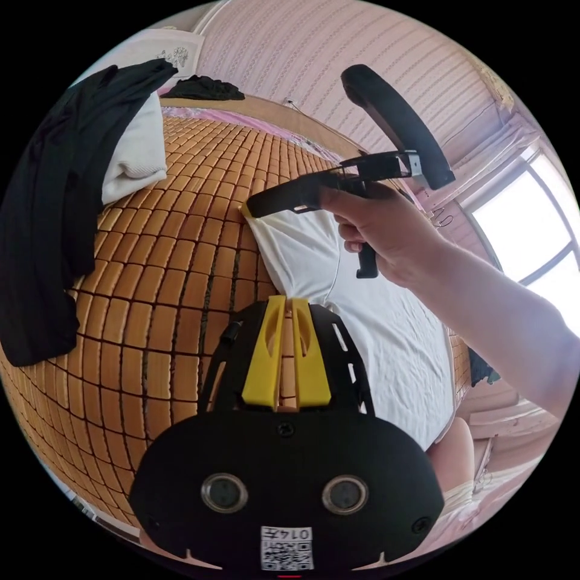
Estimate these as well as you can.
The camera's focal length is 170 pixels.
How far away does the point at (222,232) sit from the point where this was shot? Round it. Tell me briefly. From the lens, the point at (222,232) is about 20 centimetres away.
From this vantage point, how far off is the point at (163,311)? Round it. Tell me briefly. The range from the camera to the point at (163,311) is 13 centimetres.
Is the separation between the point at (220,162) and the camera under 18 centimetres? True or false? False.
